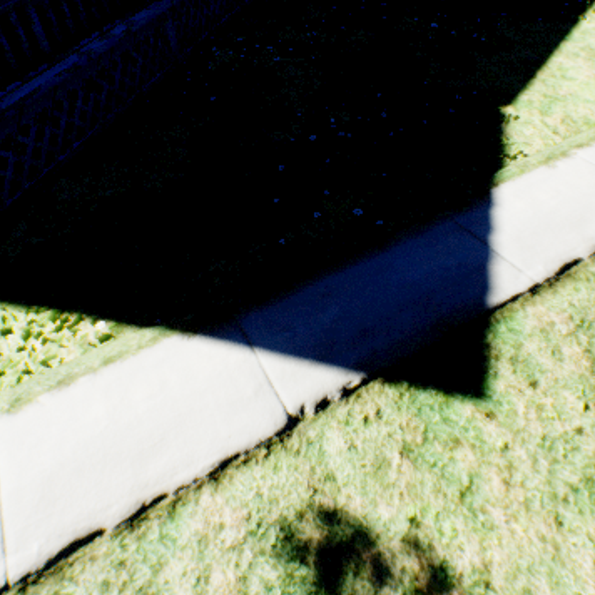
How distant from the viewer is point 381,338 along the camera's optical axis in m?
4.10

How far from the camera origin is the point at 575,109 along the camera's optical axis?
20.5ft

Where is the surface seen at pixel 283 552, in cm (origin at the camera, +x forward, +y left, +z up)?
(321, 6, -136)

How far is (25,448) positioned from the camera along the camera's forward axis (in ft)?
12.7

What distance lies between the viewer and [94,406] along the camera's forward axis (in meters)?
4.02

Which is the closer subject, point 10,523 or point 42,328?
point 10,523

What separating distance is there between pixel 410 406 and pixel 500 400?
1.97 feet

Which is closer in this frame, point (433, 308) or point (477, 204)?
point (433, 308)

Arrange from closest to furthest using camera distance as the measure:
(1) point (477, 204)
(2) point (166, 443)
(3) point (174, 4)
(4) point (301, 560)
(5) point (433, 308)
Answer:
(4) point (301, 560) < (2) point (166, 443) < (5) point (433, 308) < (1) point (477, 204) < (3) point (174, 4)

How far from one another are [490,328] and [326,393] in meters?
1.33

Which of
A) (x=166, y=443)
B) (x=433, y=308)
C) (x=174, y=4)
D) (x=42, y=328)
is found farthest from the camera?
(x=174, y=4)

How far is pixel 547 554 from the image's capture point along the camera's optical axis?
301 cm

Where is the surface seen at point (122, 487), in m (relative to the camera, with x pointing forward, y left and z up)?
(3.59, 1.06, -1.12)

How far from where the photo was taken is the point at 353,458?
350 centimetres

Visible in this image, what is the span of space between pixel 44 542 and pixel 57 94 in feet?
16.4

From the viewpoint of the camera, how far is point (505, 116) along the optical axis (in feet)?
20.4

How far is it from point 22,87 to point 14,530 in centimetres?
449

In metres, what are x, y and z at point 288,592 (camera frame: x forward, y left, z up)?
(3.08, 0.03, -1.49)

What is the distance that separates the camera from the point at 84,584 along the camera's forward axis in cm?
325

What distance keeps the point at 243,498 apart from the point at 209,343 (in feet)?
4.07

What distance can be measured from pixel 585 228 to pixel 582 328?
3.99ft

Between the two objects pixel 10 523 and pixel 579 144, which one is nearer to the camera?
pixel 10 523

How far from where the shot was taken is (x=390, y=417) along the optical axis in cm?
366
